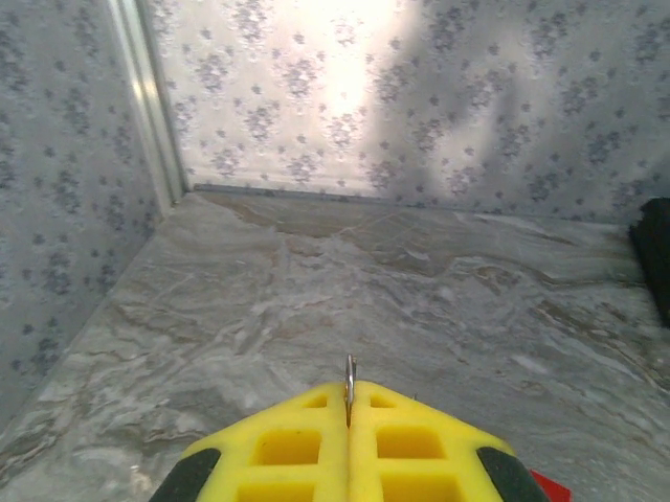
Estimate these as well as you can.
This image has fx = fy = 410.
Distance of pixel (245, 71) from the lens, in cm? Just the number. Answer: 53.1
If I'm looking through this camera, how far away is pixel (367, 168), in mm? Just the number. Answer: 595
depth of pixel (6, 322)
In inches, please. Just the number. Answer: 14.4
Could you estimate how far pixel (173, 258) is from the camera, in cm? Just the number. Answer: 49.5
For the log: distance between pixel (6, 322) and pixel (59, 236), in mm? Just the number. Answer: 97
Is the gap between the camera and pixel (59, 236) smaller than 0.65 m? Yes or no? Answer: yes
